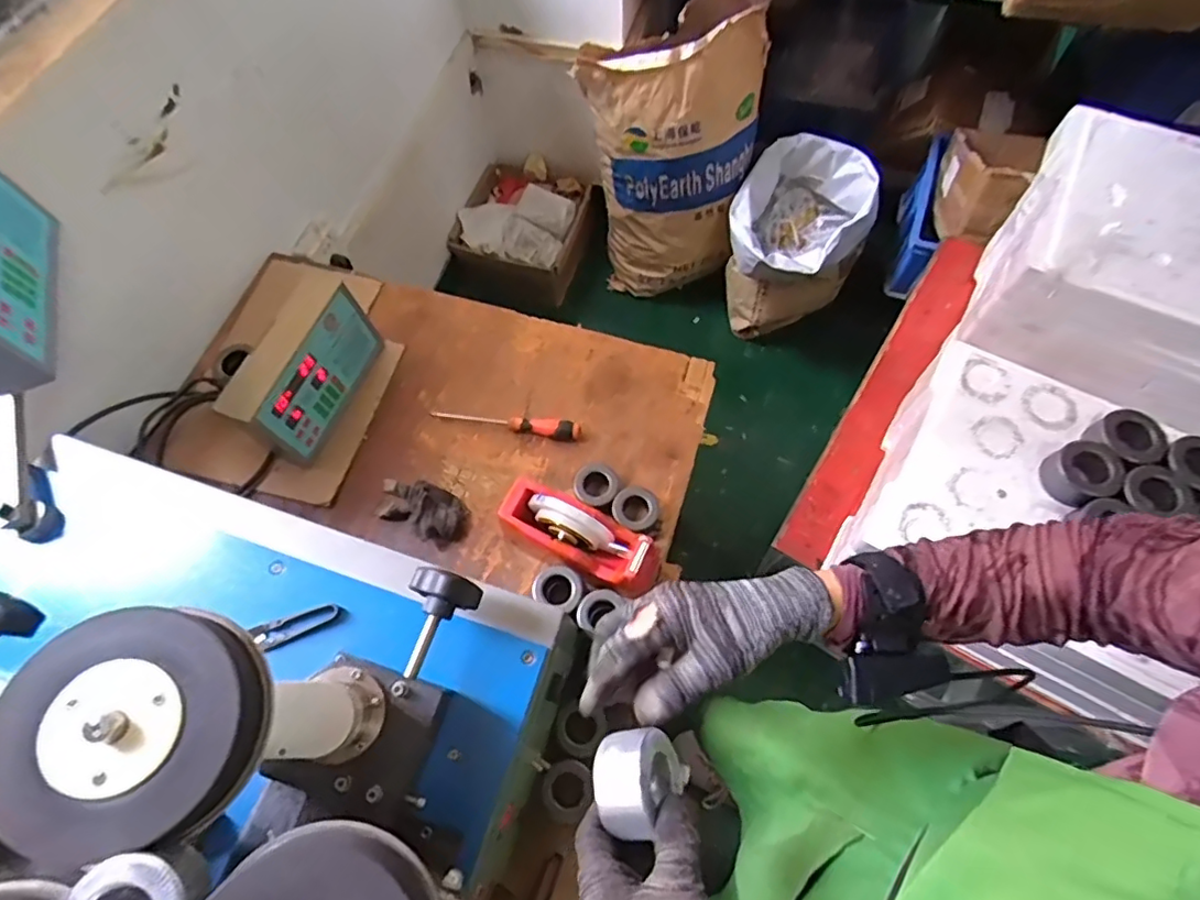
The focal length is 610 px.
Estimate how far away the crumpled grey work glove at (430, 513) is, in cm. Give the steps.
Edges: (383, 488), (468, 528)
Physical span across the view ≈ 12.7 cm
Apparent span = √((468 − 383)² + (528 − 488)²) = 94 px
Depth = focal length × physical span / apparent span = 610 × 12.7 / 94 = 82.4 cm
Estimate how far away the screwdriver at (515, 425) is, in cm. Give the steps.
Edges: (430, 415), (583, 432)
Physical span across the view ≈ 22.4 cm
Apparent span = √((583 − 430)² + (432 − 415)²) = 154 px
Depth = focal length × physical span / apparent span = 610 × 22.4 / 154 = 88.7 cm
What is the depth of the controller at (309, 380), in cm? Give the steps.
Edges: (341, 275), (246, 423)
Physical span across the view ≈ 24.6 cm
Apparent span = √((341 − 246)² + (423 − 275)²) = 176 px
Depth = focal length × physical span / apparent span = 610 × 24.6 / 176 = 85.3 cm
